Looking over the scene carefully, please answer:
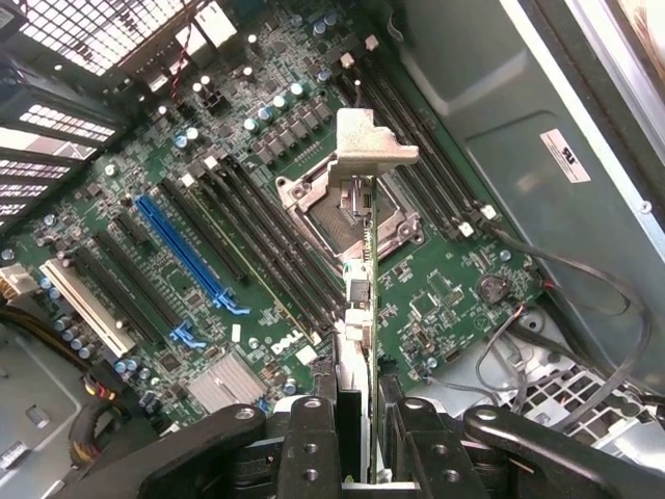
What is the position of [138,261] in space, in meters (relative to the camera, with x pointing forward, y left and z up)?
(0.304, 0.144, -0.005)

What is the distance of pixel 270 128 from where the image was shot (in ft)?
0.961

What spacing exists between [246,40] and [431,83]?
133mm

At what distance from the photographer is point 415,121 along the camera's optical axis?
294 millimetres

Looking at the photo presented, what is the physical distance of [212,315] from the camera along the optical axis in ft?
1.022

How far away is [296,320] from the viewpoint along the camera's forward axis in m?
0.308

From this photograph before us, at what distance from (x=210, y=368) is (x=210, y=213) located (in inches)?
4.62

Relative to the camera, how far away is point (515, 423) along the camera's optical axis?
0.100m

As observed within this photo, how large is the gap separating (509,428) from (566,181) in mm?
159

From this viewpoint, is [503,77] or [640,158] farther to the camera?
[503,77]

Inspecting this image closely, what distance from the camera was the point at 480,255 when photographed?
31.3 centimetres

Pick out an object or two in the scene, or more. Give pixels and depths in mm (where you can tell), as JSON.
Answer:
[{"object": "socket", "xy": [311, 203], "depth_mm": 297}, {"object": "gpu", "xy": [366, 270]}]

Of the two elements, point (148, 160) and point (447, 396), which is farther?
point (447, 396)

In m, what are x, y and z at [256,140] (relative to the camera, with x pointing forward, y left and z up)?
(0.294, 0.054, 0.082)

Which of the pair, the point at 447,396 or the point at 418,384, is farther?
the point at 447,396

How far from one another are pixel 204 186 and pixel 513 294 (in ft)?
0.812

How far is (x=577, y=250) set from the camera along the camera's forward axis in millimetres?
246

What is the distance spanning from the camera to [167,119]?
29.0cm
